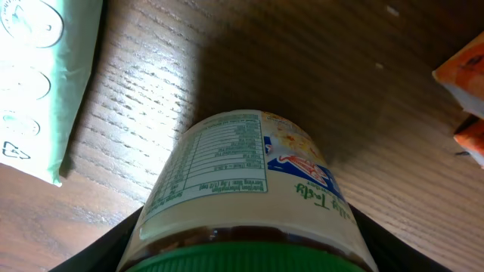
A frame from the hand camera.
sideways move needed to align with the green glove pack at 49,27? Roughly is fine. Something like 0.05 m to the left.
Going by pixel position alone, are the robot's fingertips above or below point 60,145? The robot's fingertips appear below point 60,145 in the frame.
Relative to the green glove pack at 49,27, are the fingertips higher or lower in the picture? The fingertips are lower in the picture.
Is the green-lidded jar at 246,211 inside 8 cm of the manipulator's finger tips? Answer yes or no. Yes.
